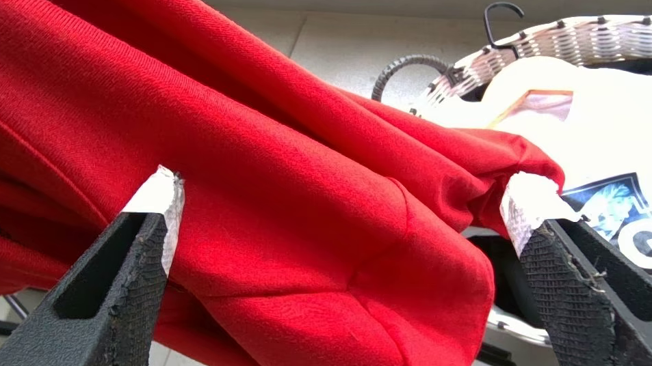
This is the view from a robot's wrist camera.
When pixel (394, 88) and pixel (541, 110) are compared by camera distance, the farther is pixel (394, 88).
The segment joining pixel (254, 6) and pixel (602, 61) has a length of 38.8 inches.
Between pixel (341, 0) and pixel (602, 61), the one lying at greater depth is pixel (341, 0).
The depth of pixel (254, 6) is 50.5 inches.
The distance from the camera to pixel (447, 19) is 39.2 inches.
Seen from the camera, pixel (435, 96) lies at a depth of 23.1 inches.
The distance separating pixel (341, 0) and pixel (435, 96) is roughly 23.9 inches.
